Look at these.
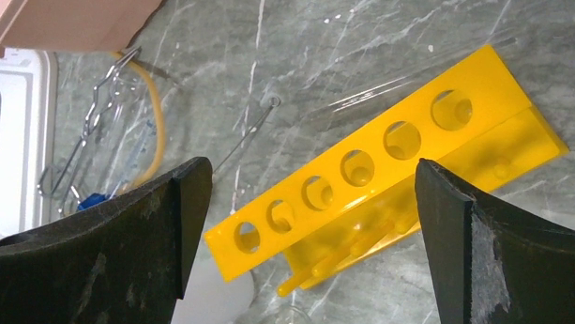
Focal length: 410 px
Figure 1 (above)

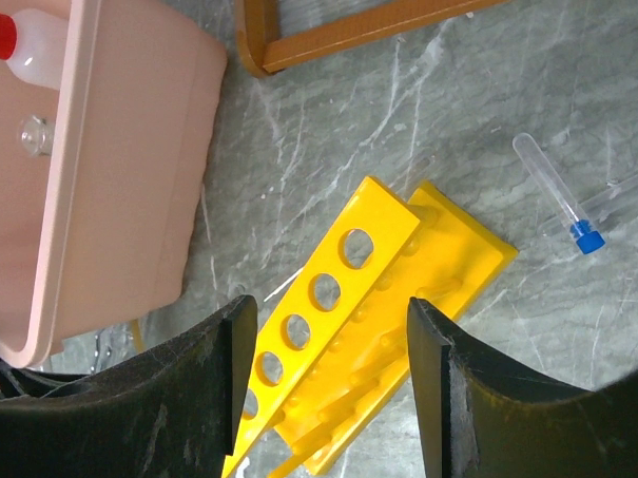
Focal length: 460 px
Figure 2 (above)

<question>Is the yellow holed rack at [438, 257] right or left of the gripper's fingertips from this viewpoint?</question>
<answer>right</answer>
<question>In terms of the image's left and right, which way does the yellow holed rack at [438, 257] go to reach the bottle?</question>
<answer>left</answer>
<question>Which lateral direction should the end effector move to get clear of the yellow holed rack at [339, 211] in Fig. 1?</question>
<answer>left</answer>
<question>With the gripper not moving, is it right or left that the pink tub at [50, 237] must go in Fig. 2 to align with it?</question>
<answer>right</answer>
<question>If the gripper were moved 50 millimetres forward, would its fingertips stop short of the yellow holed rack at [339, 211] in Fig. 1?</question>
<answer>No</answer>
